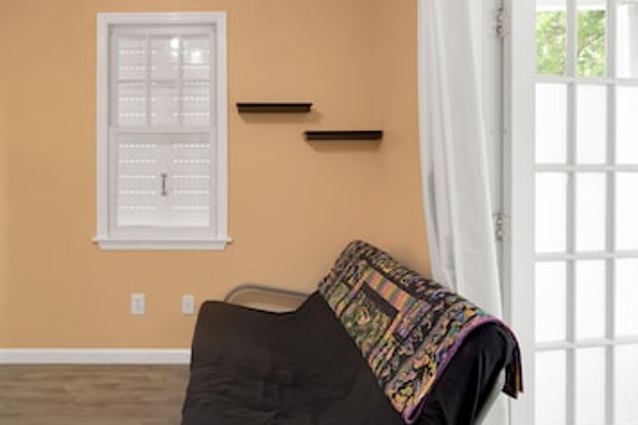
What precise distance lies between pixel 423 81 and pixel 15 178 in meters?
2.50

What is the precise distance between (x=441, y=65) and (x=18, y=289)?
2780mm

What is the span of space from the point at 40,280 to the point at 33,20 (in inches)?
61.7

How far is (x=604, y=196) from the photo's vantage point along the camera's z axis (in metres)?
2.20

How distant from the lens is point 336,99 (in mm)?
3407

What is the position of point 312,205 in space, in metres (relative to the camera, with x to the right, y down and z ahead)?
(-0.04, -0.05, 3.45)

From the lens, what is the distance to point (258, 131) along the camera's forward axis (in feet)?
11.1

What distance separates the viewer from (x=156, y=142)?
3.40 m

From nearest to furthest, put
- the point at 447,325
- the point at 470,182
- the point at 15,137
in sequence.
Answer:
the point at 447,325, the point at 470,182, the point at 15,137

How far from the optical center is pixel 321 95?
3398mm

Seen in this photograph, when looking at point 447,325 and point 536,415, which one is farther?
point 536,415

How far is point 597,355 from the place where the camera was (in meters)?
2.24

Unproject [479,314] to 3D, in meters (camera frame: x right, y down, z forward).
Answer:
(0.45, 0.28, 1.62)

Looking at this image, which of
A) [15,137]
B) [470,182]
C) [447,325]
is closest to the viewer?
[447,325]

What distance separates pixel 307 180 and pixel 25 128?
67.9 inches

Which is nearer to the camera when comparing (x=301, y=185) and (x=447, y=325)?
(x=447, y=325)

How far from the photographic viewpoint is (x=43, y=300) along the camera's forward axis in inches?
131

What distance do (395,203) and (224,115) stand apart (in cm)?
116

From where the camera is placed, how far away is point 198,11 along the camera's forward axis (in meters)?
3.30

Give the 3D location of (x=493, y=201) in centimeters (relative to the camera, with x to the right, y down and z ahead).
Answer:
(64, -4, 213)

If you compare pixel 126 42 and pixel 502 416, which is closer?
pixel 502 416

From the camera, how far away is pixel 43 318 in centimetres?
333

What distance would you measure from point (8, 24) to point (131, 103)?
2.79 feet
